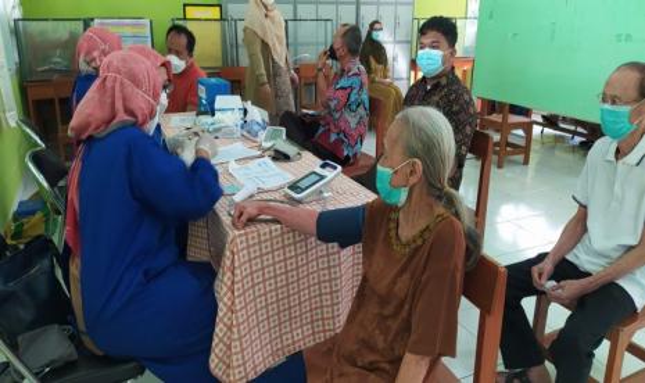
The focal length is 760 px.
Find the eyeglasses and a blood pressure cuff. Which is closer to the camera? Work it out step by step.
Eyeglasses: pixel (615, 100), depth: about 210.7 cm
Blood pressure cuff: pixel (341, 225), depth: about 182.0 cm
Depths: 182.0 < 210.7
Closer to the camera: blood pressure cuff
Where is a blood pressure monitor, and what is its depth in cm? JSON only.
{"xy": [312, 181], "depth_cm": 211.0}
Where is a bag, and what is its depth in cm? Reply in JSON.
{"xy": [46, 349], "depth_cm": 176.3}
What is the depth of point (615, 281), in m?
2.050
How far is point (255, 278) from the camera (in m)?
1.921
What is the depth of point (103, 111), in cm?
186.8
